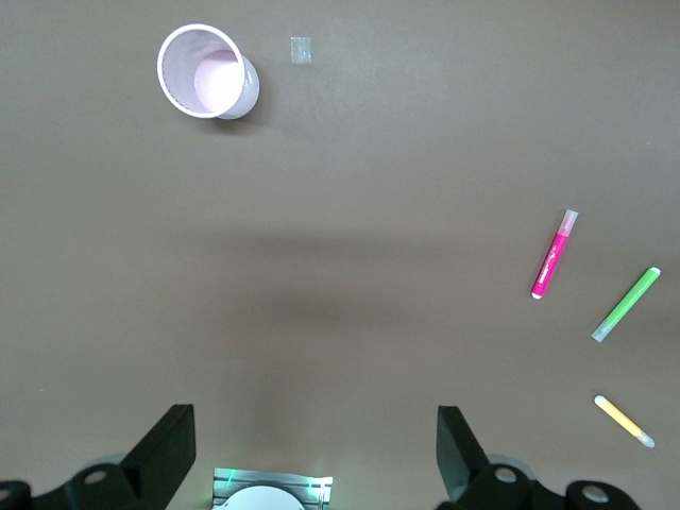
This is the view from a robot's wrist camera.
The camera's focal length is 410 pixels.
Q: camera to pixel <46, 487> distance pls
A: 67.9 cm
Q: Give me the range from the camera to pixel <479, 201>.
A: 56.0 cm
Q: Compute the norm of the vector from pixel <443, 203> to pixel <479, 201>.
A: 4.9 cm
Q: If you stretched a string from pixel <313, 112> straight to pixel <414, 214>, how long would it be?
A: 18.9 cm
